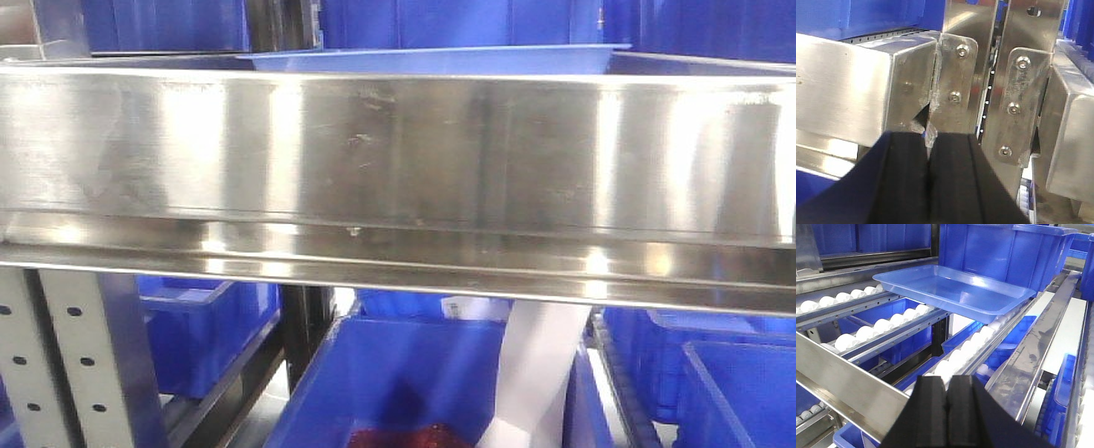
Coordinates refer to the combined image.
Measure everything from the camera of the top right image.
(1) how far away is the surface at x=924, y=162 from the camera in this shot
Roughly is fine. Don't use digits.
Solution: Ten centimetres.
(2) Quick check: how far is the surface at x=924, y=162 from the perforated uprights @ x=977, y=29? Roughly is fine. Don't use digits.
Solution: Twenty-seven centimetres.
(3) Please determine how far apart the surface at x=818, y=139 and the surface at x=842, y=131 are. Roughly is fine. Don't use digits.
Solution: Three centimetres.
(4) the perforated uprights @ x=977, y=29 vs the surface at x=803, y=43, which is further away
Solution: The perforated uprights @ x=977, y=29.
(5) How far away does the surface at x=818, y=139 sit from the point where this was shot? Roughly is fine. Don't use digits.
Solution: Twenty-six centimetres.
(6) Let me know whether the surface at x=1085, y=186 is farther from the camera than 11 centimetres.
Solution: Yes.
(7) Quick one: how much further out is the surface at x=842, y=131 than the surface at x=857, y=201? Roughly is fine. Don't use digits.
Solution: Seventeen centimetres.
